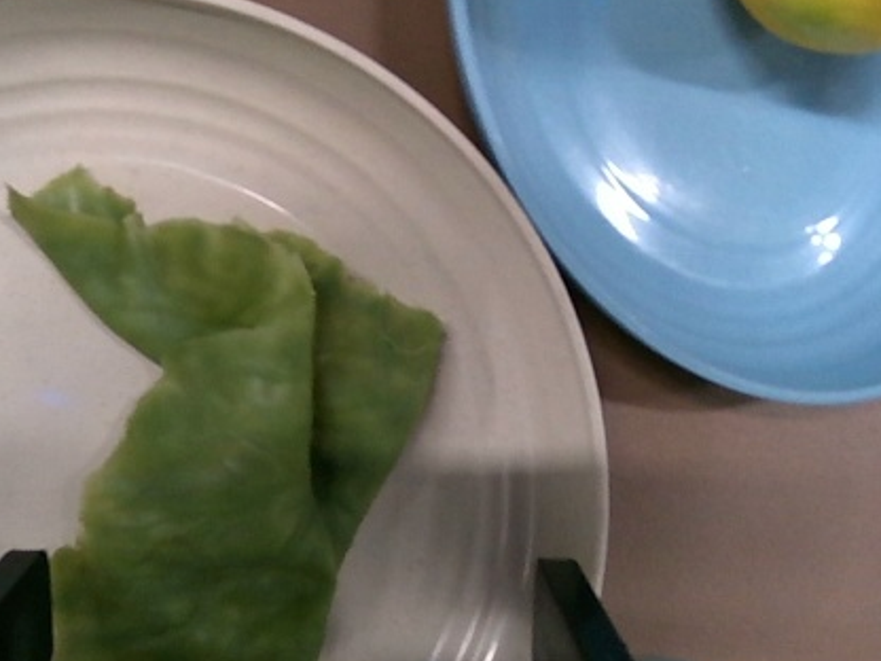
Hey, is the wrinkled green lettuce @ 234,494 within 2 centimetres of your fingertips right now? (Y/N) N
